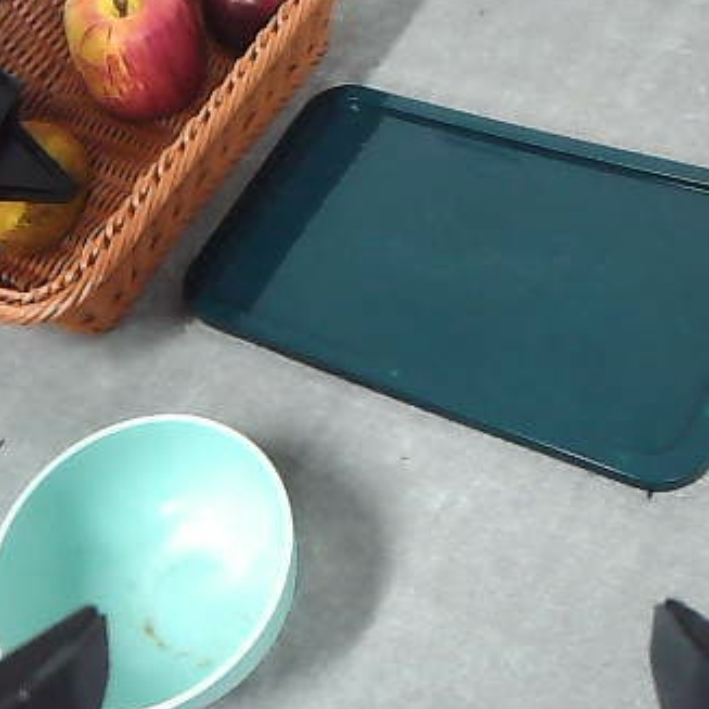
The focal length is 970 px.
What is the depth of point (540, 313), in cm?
44.2
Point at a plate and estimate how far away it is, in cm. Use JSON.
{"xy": [506, 276], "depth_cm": 45.6}
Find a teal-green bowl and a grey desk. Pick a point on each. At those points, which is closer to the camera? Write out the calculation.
Teal-green bowl: pixel (144, 562), depth ~ 42.0 cm
Grey desk: pixel (577, 599), depth ~ 37.8 cm
Compare the depths: 37.8 < 42.0
Closer: grey desk
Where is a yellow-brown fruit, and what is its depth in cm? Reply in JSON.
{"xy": [24, 207], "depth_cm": 48.5}
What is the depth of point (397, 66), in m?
0.548
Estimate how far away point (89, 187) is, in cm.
52.5
